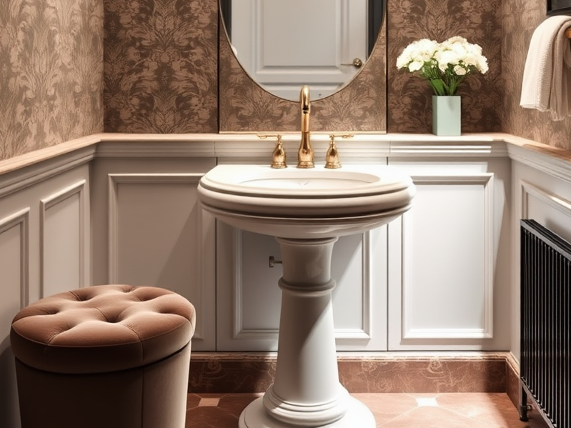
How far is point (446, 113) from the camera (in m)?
2.71
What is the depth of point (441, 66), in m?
2.66
